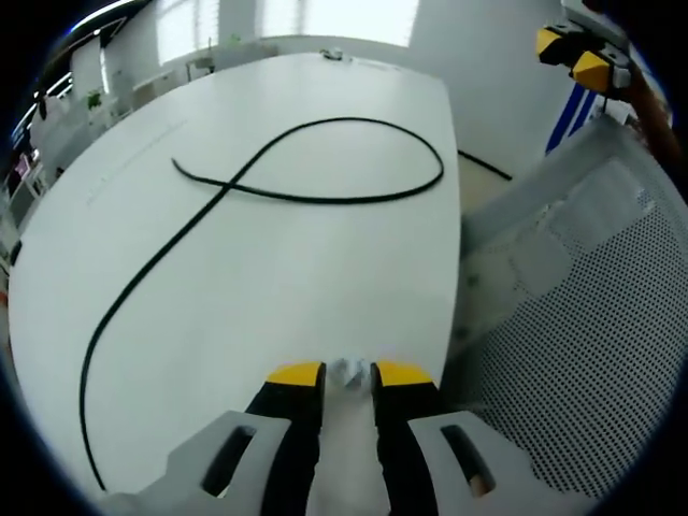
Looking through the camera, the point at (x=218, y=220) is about 20.0 cm away.
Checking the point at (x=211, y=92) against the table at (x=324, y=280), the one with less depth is the table at (x=324, y=280).
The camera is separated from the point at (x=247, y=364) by 13.6 cm.
